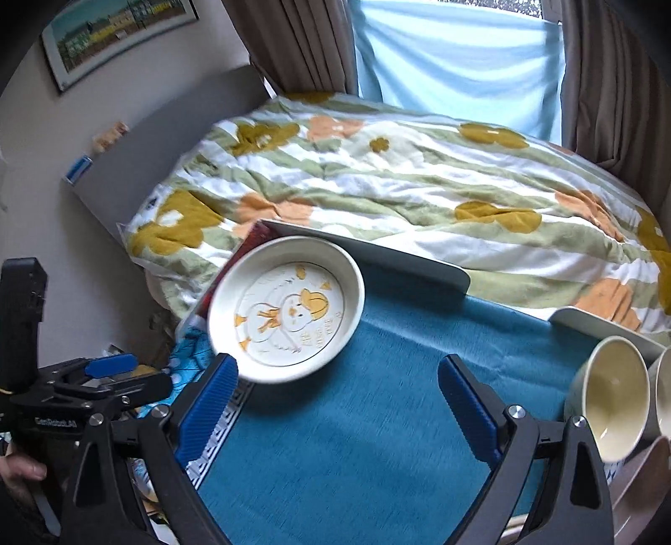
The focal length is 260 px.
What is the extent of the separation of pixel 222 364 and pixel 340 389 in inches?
5.96

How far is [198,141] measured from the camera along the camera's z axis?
33.95 inches

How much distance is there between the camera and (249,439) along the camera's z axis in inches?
8.36

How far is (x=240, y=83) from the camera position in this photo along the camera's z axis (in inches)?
36.57

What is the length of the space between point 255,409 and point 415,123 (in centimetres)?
96.6

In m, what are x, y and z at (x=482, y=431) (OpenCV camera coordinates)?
(0.049, 0.048, 0.065)

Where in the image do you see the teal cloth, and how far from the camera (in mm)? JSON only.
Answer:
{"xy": [377, 419], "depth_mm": 203}

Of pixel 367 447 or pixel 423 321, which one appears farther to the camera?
pixel 423 321

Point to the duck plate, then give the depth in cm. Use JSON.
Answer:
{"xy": [287, 308], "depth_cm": 28.5}

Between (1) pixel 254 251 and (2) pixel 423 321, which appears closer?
(2) pixel 423 321

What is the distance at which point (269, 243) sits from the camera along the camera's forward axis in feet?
1.009

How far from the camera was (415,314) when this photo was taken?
24.9cm

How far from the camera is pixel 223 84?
85.9 cm

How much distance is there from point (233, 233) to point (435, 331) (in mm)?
583

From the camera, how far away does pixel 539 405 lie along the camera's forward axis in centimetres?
16.6

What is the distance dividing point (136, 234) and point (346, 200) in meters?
0.642

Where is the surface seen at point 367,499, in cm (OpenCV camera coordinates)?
(2.7, 18.3, 16.2)

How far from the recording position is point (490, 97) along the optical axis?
787 mm

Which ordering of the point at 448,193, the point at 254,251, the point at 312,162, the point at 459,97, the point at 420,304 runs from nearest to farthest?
the point at 420,304 → the point at 254,251 → the point at 448,193 → the point at 312,162 → the point at 459,97
